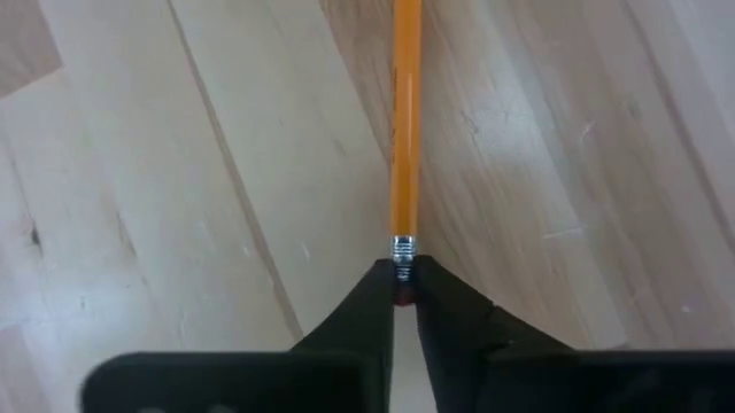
The estimated depth of the spot at pixel [705, 148] from the camera is 0.087 m.
The estimated depth of the spot at pixel [548, 189] from the camera is 0.091 m.
The estimated depth of the spot at pixel [289, 234] from the camera is 0.099 m.
The estimated depth of the spot at pixel [533, 20] from the camera is 0.089 m.
The estimated depth of the spot at pixel [463, 255] from the camera is 0.095 m.
The estimated depth of the spot at pixel [652, 324] from the camera is 0.091 m.
The depth of the spot at pixel [307, 216] is 0.098 m.
